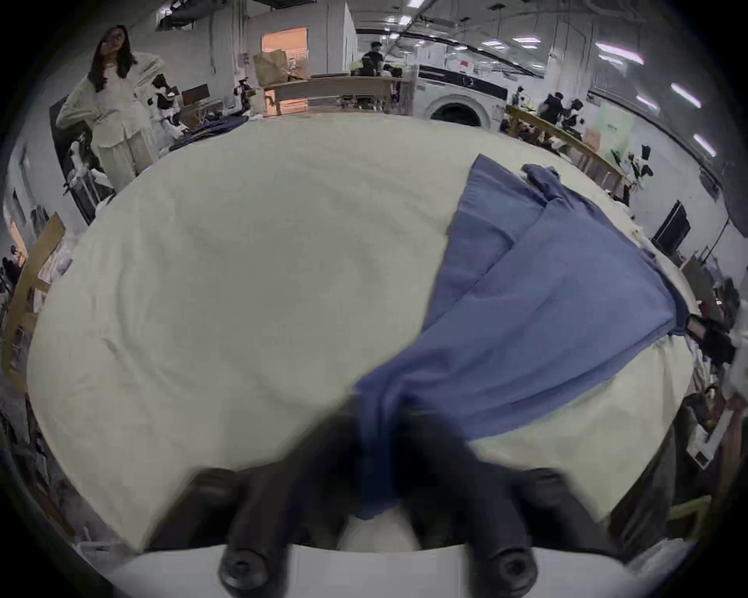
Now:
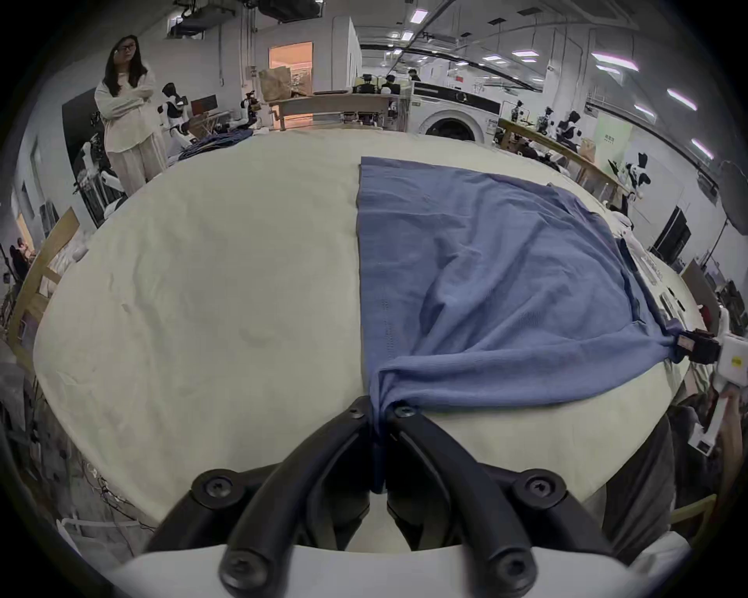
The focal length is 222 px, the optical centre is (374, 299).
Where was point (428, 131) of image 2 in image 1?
[433, 115]
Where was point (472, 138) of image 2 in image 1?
[478, 123]
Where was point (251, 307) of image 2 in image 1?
[271, 355]
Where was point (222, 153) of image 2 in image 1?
[215, 142]
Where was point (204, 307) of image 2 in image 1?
[208, 352]
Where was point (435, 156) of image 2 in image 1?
[452, 144]
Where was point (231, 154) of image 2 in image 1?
[224, 144]
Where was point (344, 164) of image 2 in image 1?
[357, 153]
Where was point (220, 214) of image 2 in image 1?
[215, 217]
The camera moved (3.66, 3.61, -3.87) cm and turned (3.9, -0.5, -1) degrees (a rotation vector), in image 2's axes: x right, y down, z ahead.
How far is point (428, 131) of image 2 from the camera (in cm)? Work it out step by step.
In image 1: (433, 115)
Lens distortion: too large to triangulate
Depth by eye ≈ 109.9 cm
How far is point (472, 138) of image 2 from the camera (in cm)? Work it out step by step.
In image 1: (478, 123)
Lens distortion: too large to triangulate
Depth by eye ≈ 110.1 cm
